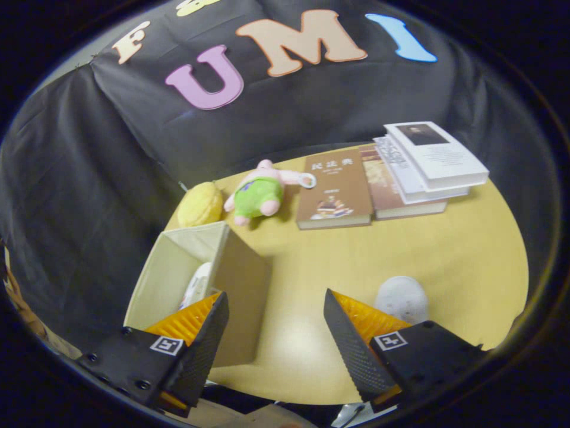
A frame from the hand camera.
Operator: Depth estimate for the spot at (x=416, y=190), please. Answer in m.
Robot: 0.314 meters
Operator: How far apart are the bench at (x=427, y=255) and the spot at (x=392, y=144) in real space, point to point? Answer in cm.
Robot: 34.2 centimeters
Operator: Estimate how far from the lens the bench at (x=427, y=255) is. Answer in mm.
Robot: 291 millimeters
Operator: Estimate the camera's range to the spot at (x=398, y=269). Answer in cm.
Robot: 30.4 centimeters
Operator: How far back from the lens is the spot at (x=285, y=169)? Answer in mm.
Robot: 665 millimeters
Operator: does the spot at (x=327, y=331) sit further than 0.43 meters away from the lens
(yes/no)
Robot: no
